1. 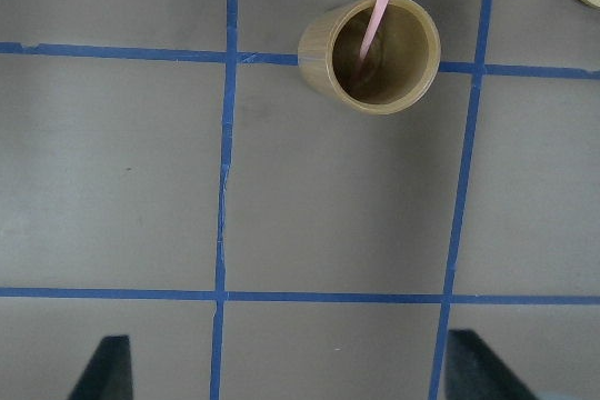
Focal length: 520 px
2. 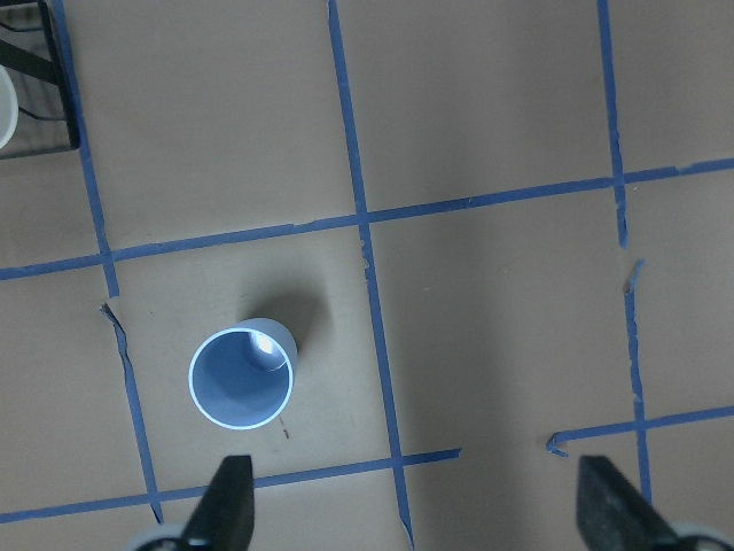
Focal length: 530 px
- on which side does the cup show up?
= left
